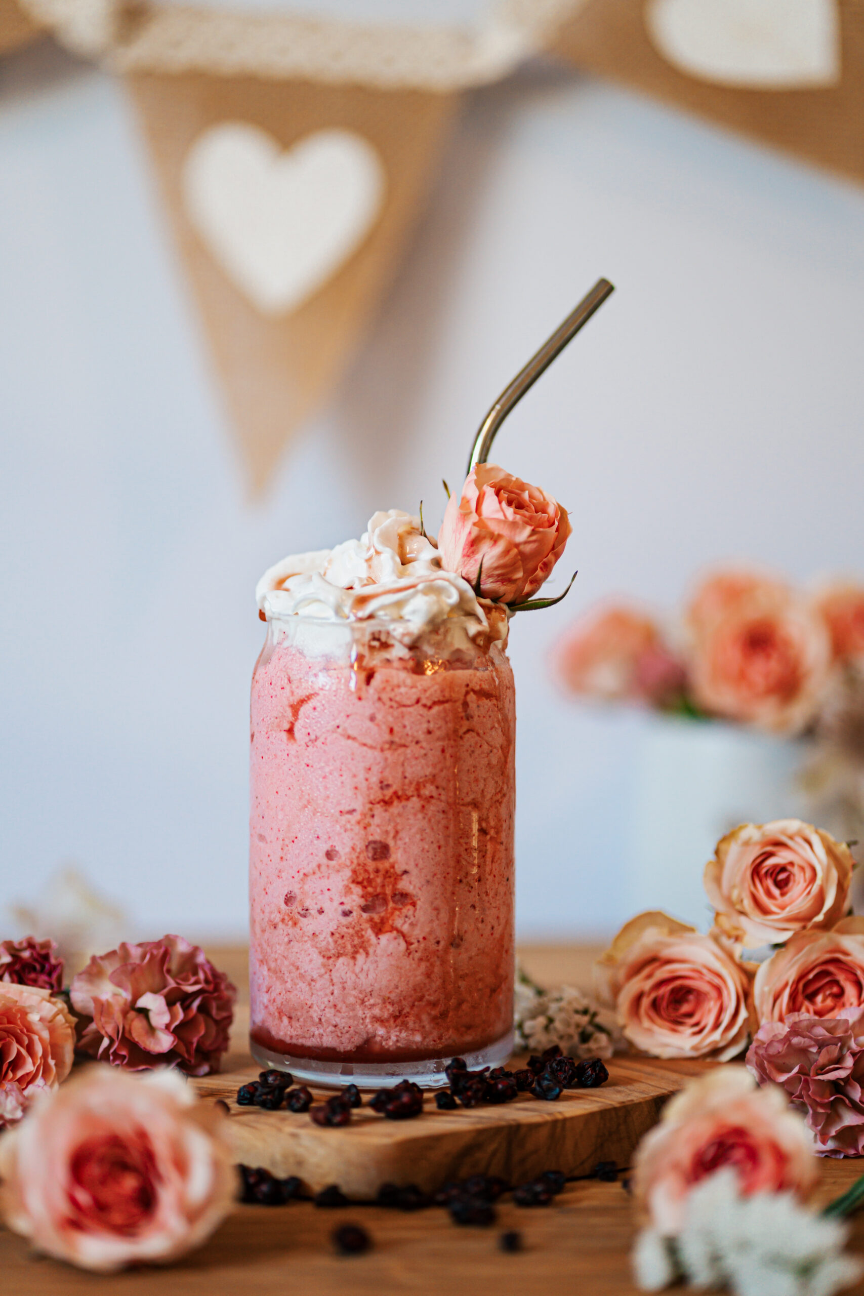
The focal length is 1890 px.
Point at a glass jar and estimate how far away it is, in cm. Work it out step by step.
Location: (382, 853)
Opposite edges: (378, 623), (382, 1082)
Span in pixels = sqrt((382 - 378)^2 + (1082 - 623)^2) = 459 px
Actual span: about 12.7 cm
Distance = focal length * actual span / span in pixels = 1890 * 12.7 / 459 = 52.3 cm
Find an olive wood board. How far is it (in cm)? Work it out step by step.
Location: (455, 1132)
Opposite edges: (233, 1151), (703, 1065)
Span in pixels = sqrt((703 - 233)^2 + (1151 - 1065)^2) = 478 px
Actual span: about 12.5 cm
Distance = focal length * actual span / span in pixels = 1890 * 12.5 / 478 = 49.4 cm
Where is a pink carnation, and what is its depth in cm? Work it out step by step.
Location: (156, 1007)
Opposite edges: (70, 991), (232, 1019)
Span in pixels = sqrt((232 - 70)^2 + (1019 - 991)^2) = 164 px
Actual span: about 4.7 cm
Distance = focal length * actual span / span in pixels = 1890 * 4.7 / 164 = 54.2 cm
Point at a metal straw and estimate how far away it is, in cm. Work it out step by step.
Location: (535, 369)
Opposite edges: (468, 468), (605, 279)
Span in pixels = sqrt((605 - 468)^2 + (468 - 279)^2) = 233 px
Actual span: about 6.8 cm
Distance = focal length * actual span / span in pixels = 1890 * 6.8 / 233 = 55.2 cm
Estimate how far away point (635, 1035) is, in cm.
55.8
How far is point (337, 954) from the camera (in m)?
0.520
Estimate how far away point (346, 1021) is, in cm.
52.3
